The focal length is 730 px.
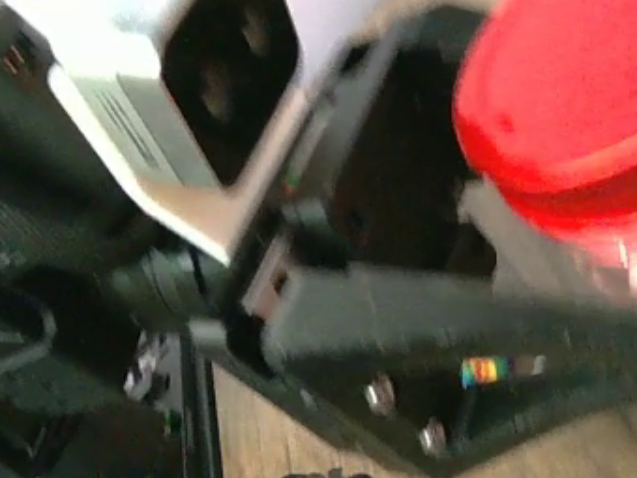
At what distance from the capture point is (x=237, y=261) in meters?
0.171

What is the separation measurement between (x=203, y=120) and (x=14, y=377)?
17.9 cm

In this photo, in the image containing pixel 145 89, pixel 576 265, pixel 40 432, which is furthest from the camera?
pixel 40 432

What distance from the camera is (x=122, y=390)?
0.884 ft

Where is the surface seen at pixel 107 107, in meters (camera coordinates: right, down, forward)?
(-0.039, -0.024, 0.136)

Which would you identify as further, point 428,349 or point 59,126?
point 59,126

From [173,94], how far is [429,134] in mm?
87

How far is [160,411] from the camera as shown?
414 mm

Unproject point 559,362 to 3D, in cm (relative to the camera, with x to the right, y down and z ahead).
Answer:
(4.3, 2.2, 13.0)

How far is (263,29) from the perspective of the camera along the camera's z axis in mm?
148

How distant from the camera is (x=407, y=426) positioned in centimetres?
16.1

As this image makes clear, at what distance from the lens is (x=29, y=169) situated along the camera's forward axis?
20.2 centimetres

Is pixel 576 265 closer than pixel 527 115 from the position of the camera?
No

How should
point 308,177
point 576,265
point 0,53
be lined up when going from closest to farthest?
point 308,177, point 0,53, point 576,265

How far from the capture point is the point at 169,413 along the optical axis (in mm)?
421

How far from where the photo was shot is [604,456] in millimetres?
213

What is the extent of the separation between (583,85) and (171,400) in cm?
38.3

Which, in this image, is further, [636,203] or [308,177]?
[308,177]

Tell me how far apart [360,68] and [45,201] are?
93mm

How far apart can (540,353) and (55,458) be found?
310 millimetres

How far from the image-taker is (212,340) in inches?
6.45

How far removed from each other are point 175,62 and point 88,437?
0.300m

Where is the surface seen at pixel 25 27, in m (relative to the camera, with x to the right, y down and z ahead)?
(-0.081, -0.058, 0.201)
